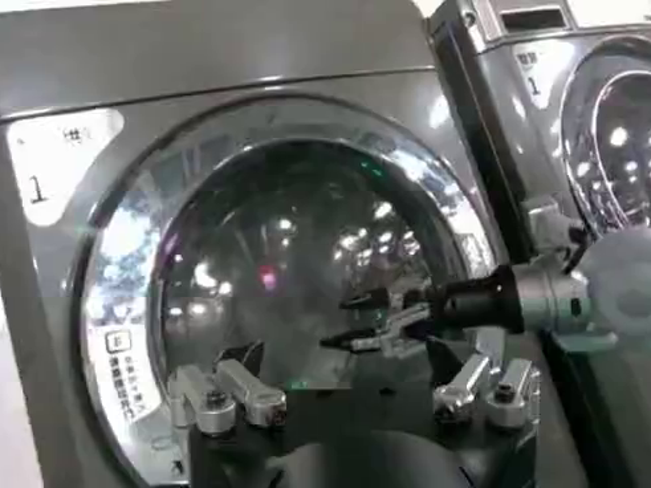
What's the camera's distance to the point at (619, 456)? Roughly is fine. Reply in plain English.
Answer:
662 mm or so.
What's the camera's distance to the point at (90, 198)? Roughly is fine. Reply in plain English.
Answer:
479 mm or so.
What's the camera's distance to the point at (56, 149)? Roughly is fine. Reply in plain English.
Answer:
474 mm or so.
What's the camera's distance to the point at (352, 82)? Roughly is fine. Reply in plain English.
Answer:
648 mm or so.
